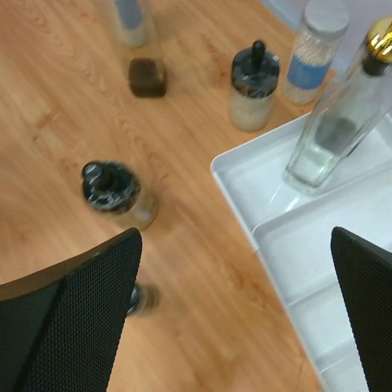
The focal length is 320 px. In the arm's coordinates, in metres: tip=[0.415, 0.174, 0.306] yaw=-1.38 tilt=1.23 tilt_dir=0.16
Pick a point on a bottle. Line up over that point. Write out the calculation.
Bottle: at (334, 122)
Where the gripper would land: (221, 287)
Offset right in the picture: about 0.100 m
Offset up in the picture: about 0.136 m
Picture right, in the arm's axes = (cos(yaw), sin(yaw)) = (cos(-1.38), sin(-1.38)) = (0.190, -0.982)
Picture up, in the arm's axes = (-sin(yaw), cos(yaw)) = (0.982, 0.190)
Move = offset right * picture right + offset up * picture up = 0.100 * (0.190, -0.982) + 0.136 * (0.982, 0.190) = (0.153, -0.072) m
Target = tip + move = (0.415, 0.174) + (0.153, -0.072) = (0.568, 0.102) m
Distance to move = sqrt(0.153^2 + (-0.072)^2) = 0.169 m
Lined up before the move (within 0.02 m)? 0.169 >= 0.02, so no
